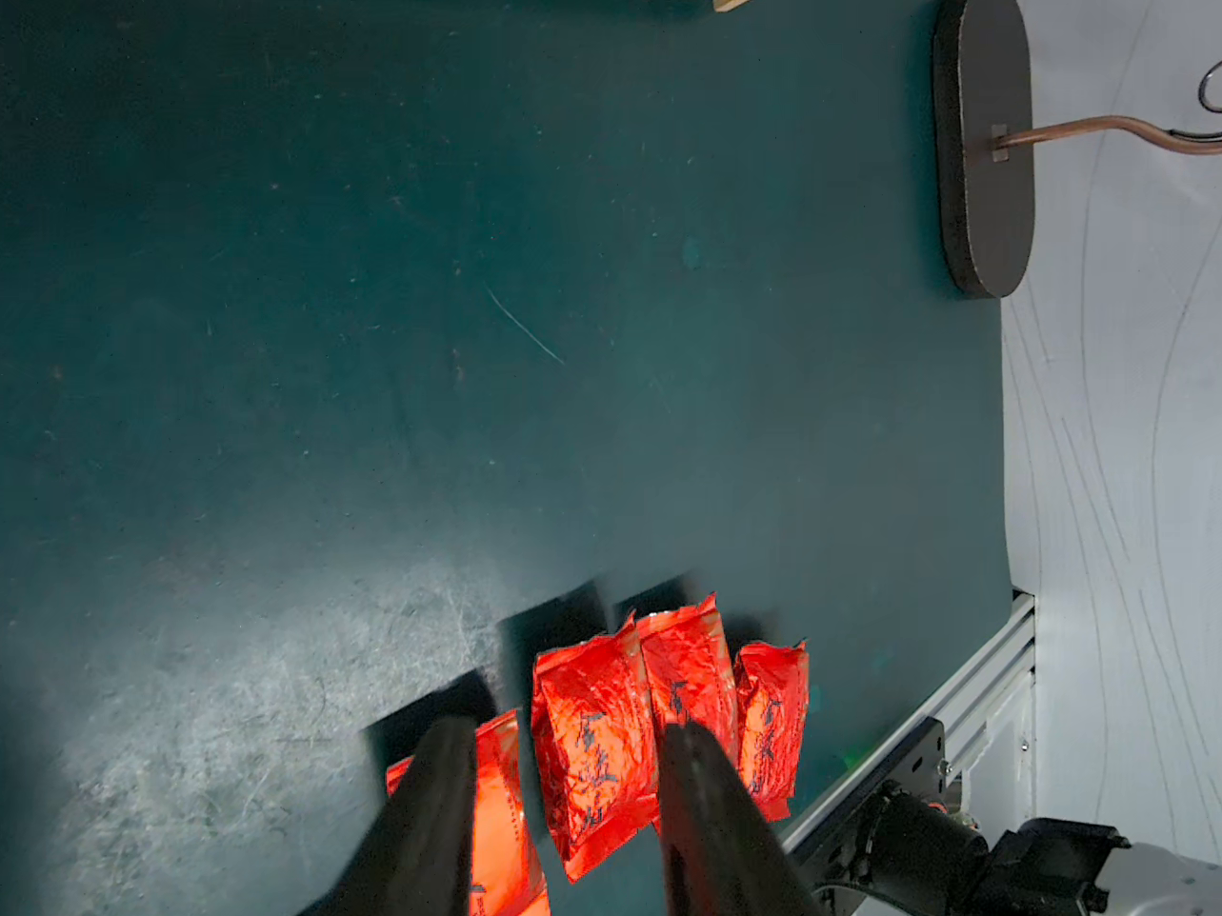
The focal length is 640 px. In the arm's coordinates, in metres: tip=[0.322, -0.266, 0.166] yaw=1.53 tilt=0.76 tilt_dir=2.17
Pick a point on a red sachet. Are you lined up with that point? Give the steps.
Red sachet: pixel (510, 906)
Going straight down, the gripper lands at: (301, 541)
Gap right in the picture ≈ 0.070 m
Gap up in the picture ≈ -0.144 m
Picture right, in the arm's axes = (cos(yaw), sin(yaw)) = (cos(1.53), sin(1.53)) = (0.041, 0.999)
Picture up, in the arm's axes = (-sin(yaw), cos(yaw)) = (-0.999, 0.041)
Move = gap right × picture right + gap up × picture up = 0.070 × (0.041, 0.999) + (-0.144) × (-0.999, 0.041) = (0.147, 0.064) m
New position = tip + move = (0.322, -0.266) + (0.147, 0.064) = (0.469, -0.202) m
Length of the move = √(0.147² + 0.064²) = 0.160 m
Lined up (within 0.02 m)? 0.160 ≥ 0.02, so no
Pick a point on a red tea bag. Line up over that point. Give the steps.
Red tea bag: pixel (592, 712)
Going straight down, the gripper lands at: (301, 541)
Gap right in the picture ≈ 0.106 m
Gap up in the picture ≈ -0.080 m
Picture right, in the arm's axes = (cos(yaw), sin(yaw)) = (cos(1.53), sin(1.53)) = (0.041, 0.999)
Picture up, in the arm's axes = (-sin(yaw), cos(yaw)) = (-0.999, 0.041)
Move = gap right × picture right + gap up × picture up = 0.106 × (0.041, 0.999) + (-0.080) × (-0.999, 0.041) = (0.084, 0.103) m
New position = tip + move = (0.322, -0.266) + (0.084, 0.103) = (0.406, -0.163) m
Length of the move = √(0.084² + 0.103²) = 0.133 m
Lined up before the move (within 0.02 m)? 0.133 ≥ 0.02, so no
